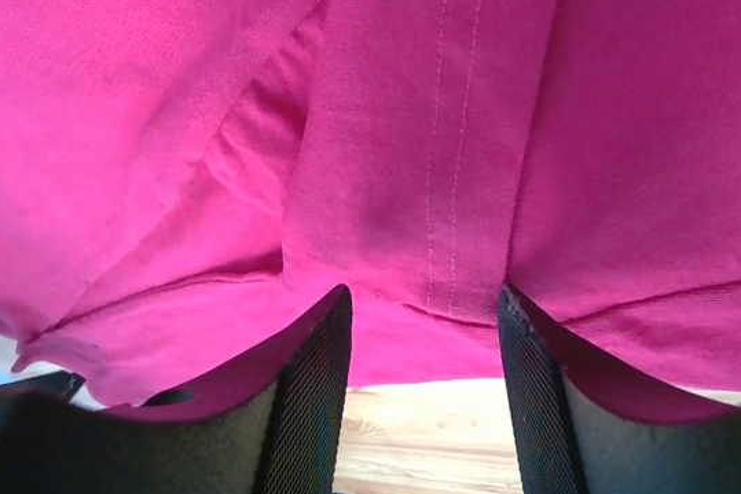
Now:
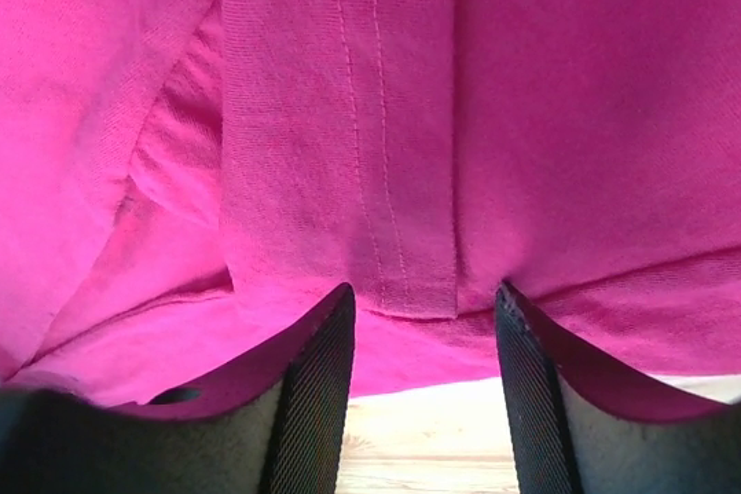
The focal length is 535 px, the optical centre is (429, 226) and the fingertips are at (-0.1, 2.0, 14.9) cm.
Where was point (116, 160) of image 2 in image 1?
[196, 144]
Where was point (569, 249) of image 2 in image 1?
[621, 267]
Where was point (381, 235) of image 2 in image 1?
[438, 238]
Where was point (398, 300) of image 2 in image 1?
[443, 300]
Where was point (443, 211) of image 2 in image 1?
[503, 221]
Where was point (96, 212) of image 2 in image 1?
[163, 191]
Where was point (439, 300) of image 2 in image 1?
[483, 306]
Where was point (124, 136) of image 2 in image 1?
[208, 122]
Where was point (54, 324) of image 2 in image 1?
[87, 292]
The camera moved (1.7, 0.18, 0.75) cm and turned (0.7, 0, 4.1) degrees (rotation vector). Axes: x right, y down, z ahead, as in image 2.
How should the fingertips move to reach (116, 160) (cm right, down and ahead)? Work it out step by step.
Match in image 1: (196, 144)
Lens distortion: small
Corrected for the turn = (196, 144) rotated by (-0.7, 0, -4.1) degrees = (191, 167)
Parallax in x = 191 - 116 = 75 px
Pixels from centre = 191 - 429 = -238 px
Depth = (focal length * move right - pixels from centre * move ahead) / parallax = (535 * 1.7 - (-238) * 0.75) / 75 = (909.5 - (-178.5)) / 75 = 1088 / 75 = 14.5 cm
Right of the camera = (x - centre x) * depth / focal length = (116 - 429) * 14.5 / 535 = -8.5 cm
Down from the camera = (y - centre y) * depth / focal length = (160 - 226) * 14.5 / 535 = -1.8 cm
Offset = (right, down, depth) - fingertips = (-8.5, -1.8, 14.5) - (-0.1, 2.0, 14.9) = (-8.4, -3.8, -0.4) cm
Would closing now pinch that exact spot? no
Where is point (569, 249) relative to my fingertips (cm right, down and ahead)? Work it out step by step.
Match in image 1: (621, 267)
Lens distortion: small
Corrected for the turn = (621, 267) rotated by (-0.7, 0, -4.1) degrees = (624, 260)
Parallax in x = 624 - 569 = 55 px
Pixels from centre = 624 - 429 = 195 px
Depth = (focal length * move right - pixels from centre * move ahead) / parallax = (535 * 1.7 - 195 * 0.75) / 55 = (909.5 - 146.25) / 55 = 763.25 / 55 = 13.9 cm
Right of the camera = (x - centre x) * depth / focal length = (569 - 429) * 13.9 / 535 = 3.6 cm
Down from the camera = (y - centre y) * depth / focal length = (249 - 226) * 13.9 / 535 = 0.6 cm
Offset = (right, down, depth) - fingertips = (3.6, 0.6, 13.9) - (-0.1, 2.0, 14.9) = (3.7, -1.4, -1.0) cm
Would closing now pinch that exact spot? maybe
